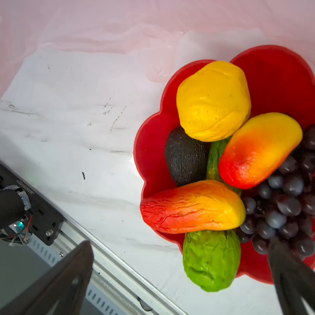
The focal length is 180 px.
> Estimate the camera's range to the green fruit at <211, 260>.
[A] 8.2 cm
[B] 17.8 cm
[B]
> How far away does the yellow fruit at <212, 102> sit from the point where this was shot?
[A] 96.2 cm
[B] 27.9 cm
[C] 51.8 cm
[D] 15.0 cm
[D]
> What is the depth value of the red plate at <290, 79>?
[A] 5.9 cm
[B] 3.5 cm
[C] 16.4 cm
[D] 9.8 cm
[C]
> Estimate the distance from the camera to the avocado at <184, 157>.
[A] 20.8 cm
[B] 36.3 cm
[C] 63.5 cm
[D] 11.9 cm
[A]
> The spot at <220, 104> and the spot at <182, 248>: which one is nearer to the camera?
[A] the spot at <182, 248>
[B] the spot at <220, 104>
[B]
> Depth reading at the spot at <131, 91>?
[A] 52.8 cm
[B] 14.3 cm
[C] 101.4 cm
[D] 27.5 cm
[D]
